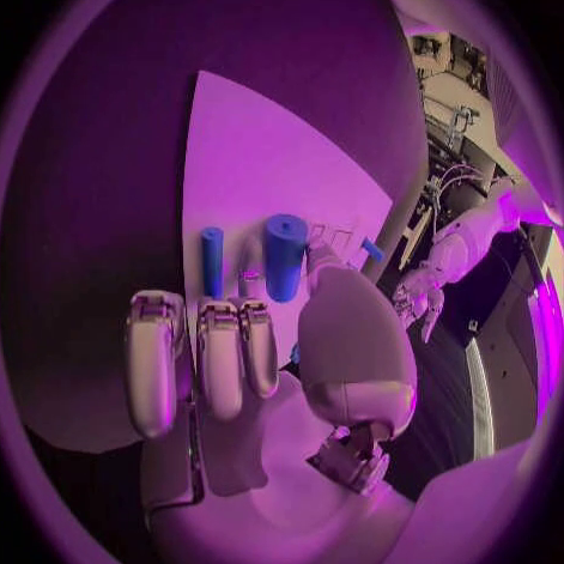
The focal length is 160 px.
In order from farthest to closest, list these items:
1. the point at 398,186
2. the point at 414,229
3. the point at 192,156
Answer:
the point at 414,229 → the point at 398,186 → the point at 192,156

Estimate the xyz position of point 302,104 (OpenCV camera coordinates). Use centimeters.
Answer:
(1.5, -9.8, 8.5)

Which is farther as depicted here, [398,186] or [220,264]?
[398,186]

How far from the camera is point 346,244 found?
0.768 ft

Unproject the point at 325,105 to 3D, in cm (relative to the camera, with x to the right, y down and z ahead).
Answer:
(3.4, -11.0, 9.4)

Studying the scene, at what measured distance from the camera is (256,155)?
89 mm

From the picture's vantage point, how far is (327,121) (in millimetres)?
104

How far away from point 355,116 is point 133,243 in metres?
0.198

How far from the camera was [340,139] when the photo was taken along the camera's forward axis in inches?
4.80

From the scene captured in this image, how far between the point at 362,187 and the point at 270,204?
146 mm

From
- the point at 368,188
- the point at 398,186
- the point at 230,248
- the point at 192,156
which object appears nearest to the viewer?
the point at 192,156

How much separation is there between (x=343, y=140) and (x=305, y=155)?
50mm

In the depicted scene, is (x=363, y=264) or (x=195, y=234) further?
(x=363, y=264)

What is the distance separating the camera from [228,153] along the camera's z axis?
7.8 centimetres

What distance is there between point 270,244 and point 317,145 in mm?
78

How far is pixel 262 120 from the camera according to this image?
7.8 centimetres

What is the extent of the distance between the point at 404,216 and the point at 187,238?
61.7 centimetres

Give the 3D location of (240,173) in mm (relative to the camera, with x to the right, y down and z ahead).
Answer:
(-26, -54, 89)

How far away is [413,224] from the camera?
1.240 meters

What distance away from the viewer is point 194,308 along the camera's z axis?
11.9 centimetres

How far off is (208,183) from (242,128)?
0.032 metres

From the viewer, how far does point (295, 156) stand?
0.106 m
